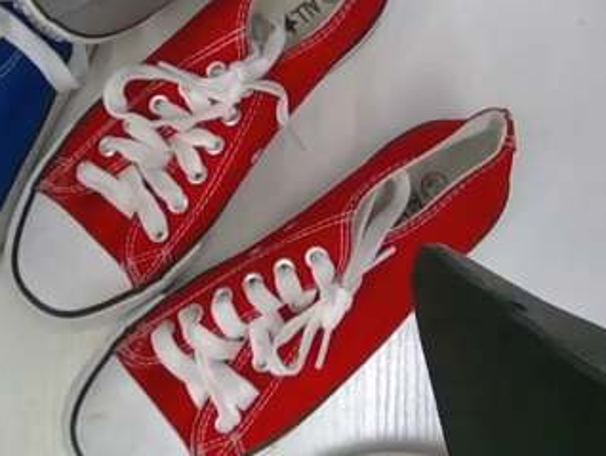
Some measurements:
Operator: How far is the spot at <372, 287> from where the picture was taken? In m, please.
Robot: 0.349 metres
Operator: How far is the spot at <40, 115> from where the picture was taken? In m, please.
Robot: 0.359 metres
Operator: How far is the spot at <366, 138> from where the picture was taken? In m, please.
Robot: 0.396 metres
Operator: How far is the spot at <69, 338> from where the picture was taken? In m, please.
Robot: 0.382 metres
